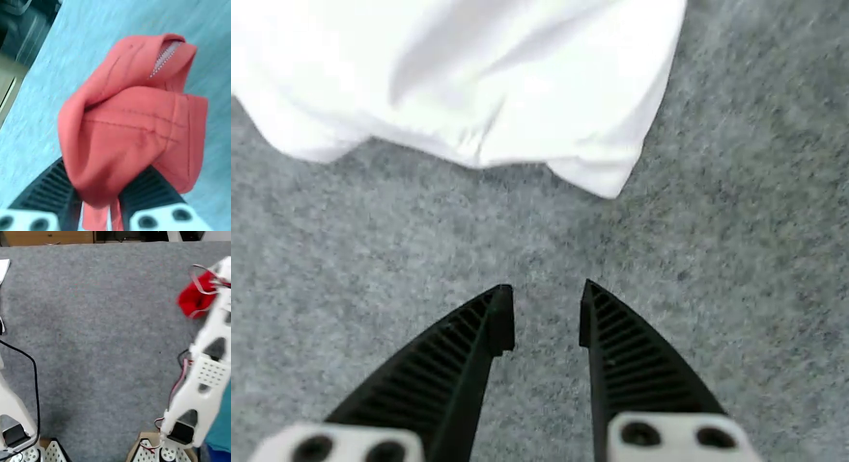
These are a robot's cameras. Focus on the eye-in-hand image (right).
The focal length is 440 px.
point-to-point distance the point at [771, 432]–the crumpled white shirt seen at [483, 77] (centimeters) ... 21.1
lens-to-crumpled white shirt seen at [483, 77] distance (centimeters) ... 10.6
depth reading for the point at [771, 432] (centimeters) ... 20.9
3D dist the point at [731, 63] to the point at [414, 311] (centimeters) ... 14.3
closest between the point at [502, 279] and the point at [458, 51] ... point at [458, 51]
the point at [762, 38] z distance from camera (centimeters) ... 13.2
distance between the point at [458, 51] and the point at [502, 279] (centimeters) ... 9.3
